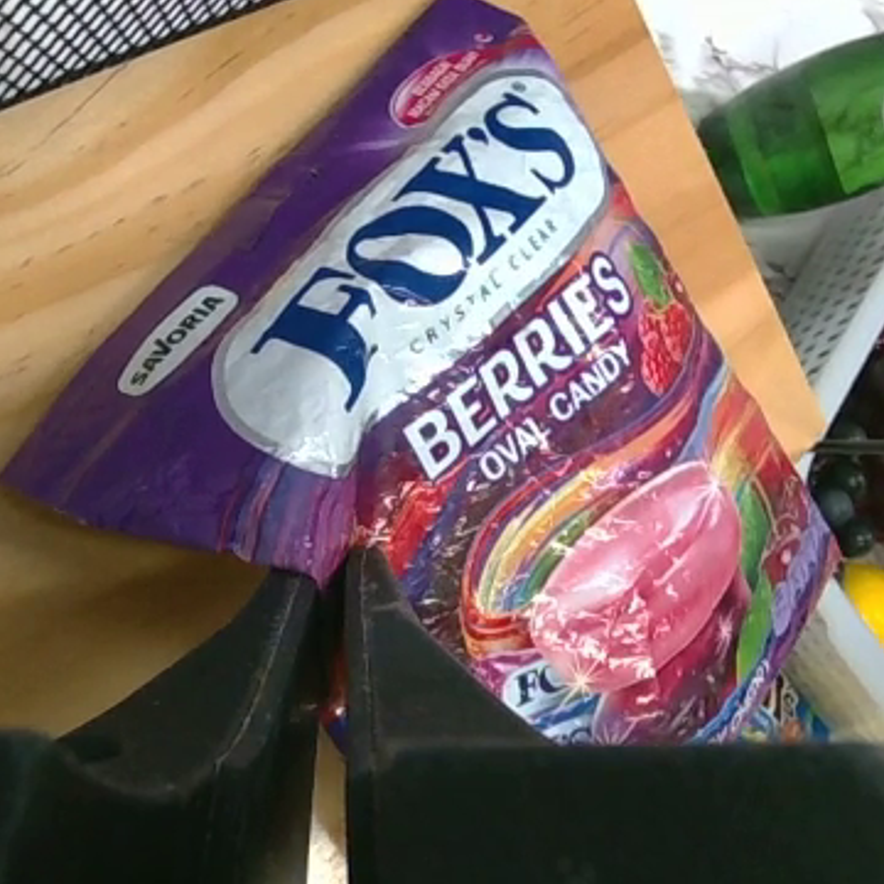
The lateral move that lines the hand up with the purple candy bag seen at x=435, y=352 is 0.6 inches right.
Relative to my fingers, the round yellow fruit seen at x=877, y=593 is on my right.
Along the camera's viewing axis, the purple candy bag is 6.0 inches out.
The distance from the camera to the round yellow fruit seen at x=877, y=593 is 16.9 inches.
